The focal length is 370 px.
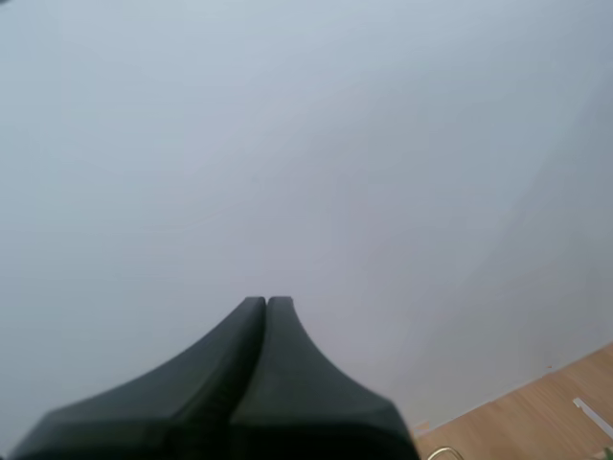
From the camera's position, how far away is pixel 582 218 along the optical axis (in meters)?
0.548

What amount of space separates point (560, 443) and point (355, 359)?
32.8 cm

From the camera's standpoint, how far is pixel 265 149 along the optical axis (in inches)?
17.01

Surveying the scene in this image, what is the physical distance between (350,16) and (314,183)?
188 millimetres

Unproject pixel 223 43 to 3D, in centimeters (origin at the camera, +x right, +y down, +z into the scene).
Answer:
(-9.4, -19.5, 38.8)

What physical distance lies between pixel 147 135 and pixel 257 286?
224 millimetres

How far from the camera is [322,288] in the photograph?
0.509m

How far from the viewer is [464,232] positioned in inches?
20.43

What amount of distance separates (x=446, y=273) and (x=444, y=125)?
8.26 inches

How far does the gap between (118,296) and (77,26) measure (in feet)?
0.978

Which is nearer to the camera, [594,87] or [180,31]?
[180,31]

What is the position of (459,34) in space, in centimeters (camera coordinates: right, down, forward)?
(17.0, -22.7, 43.0)

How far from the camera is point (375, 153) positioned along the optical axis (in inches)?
18.05

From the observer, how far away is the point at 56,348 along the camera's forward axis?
465mm

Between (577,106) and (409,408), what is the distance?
1.692 feet

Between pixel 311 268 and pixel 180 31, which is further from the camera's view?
pixel 311 268

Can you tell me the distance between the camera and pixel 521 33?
44.3cm

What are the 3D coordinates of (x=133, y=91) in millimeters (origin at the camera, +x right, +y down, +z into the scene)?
(-188, -144, 386)

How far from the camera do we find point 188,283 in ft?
1.543

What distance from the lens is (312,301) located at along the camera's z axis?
0.514m
